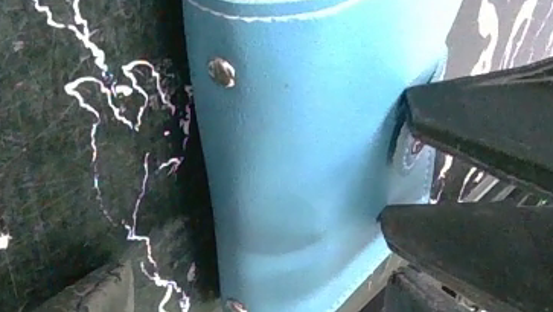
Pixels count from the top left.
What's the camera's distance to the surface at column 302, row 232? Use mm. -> Roughly 157mm
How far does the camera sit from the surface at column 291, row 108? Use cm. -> Roughly 13.3cm
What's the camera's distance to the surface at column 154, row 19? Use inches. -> Roughly 5.1in
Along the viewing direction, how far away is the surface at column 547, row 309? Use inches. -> Roughly 6.5in
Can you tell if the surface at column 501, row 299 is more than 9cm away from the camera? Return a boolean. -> True
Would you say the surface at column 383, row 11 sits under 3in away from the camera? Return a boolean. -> False
